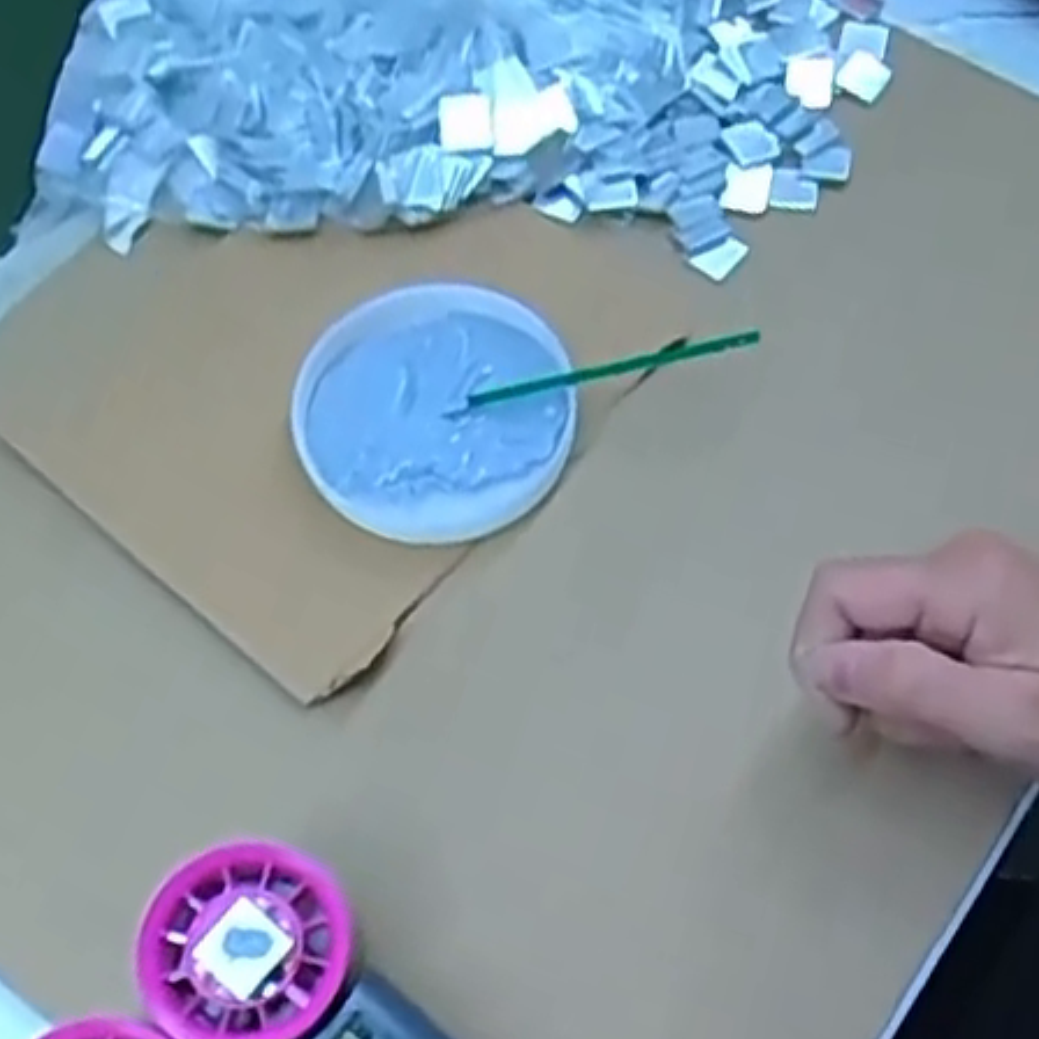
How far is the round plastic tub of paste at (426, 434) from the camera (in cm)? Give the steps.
Edge pixels: (288, 415), (577, 415)
Physical size ≈ 10.7 cm
Size in the image = 577 - 288 = 289 px
Focal length ≈ 1380 px
Depth = focal length · physical size / size in the image = 1380 · 10.7 / 289 = 51.1 cm
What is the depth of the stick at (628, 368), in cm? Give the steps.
Edge pixels: (461, 409), (759, 332)
Physical size ≈ 11.2 cm
Size in the image = √((759 - 461)² + (409 - 332)²) = 308 px
Depth = focal length · physical size / size in the image = 1380 · 11.2 / 308 = 50.2 cm
